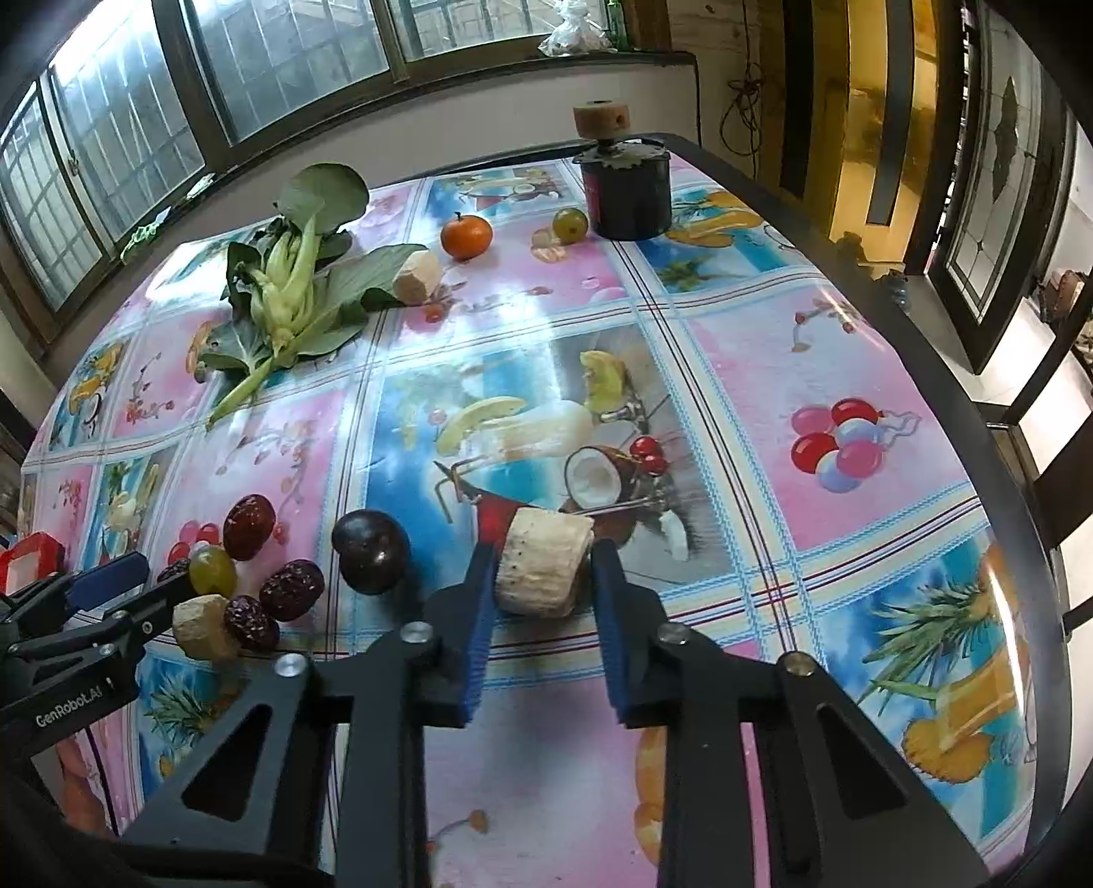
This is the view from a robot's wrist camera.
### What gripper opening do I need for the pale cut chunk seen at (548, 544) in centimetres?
~2.0 centimetres.

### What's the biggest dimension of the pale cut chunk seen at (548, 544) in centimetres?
~3.0 centimetres.

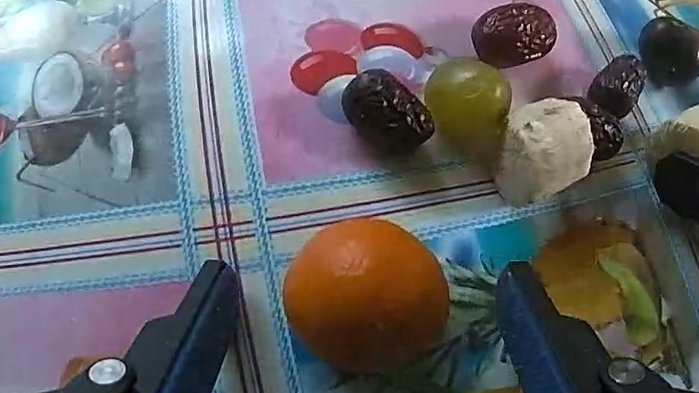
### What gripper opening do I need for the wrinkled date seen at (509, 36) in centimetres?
~1.9 centimetres.

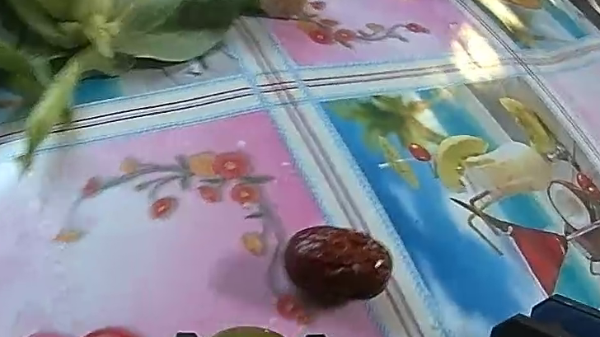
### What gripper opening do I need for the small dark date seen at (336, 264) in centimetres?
~2.1 centimetres.

